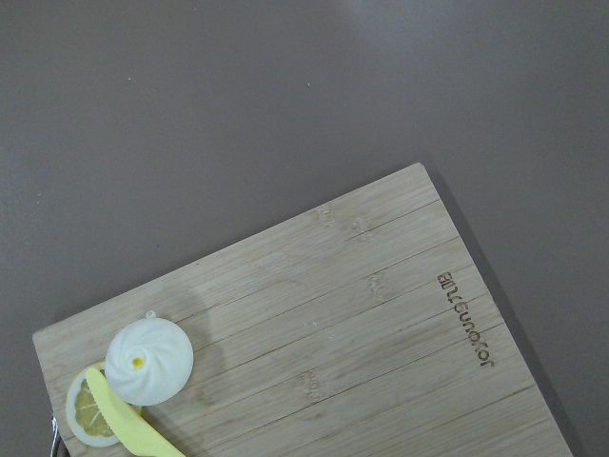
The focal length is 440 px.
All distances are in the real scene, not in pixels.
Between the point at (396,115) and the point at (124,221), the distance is 245 millimetres.
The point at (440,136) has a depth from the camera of 359 millimetres.
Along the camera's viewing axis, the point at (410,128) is 363 millimetres out.
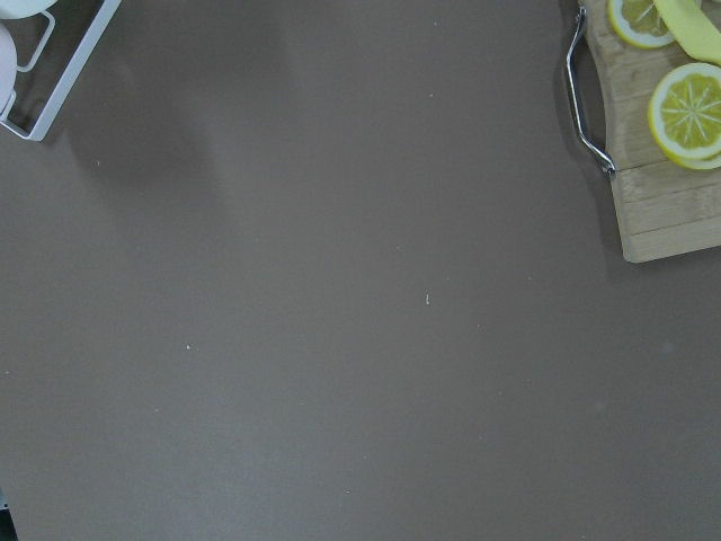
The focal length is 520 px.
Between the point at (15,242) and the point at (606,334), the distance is 447 millimetres.
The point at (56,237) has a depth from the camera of 397 millimetres.
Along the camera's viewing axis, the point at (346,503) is 404 millimetres out.
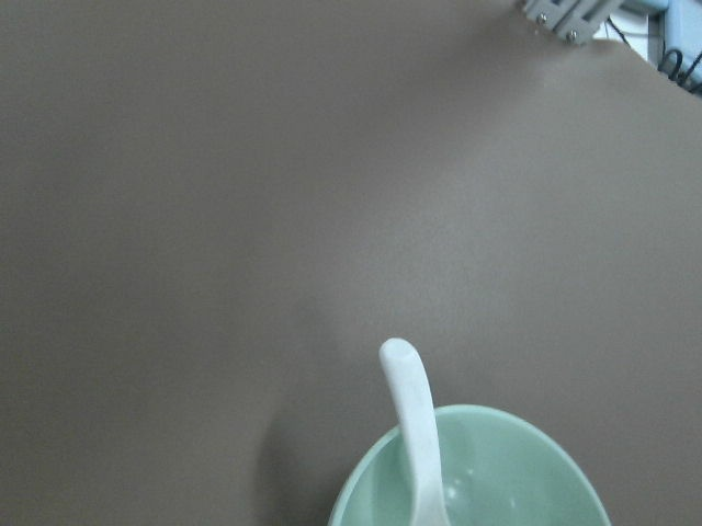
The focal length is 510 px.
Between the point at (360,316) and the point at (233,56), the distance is 213 millimetres.
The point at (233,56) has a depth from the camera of 370 millimetres.
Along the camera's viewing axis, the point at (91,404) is 262 millimetres out.
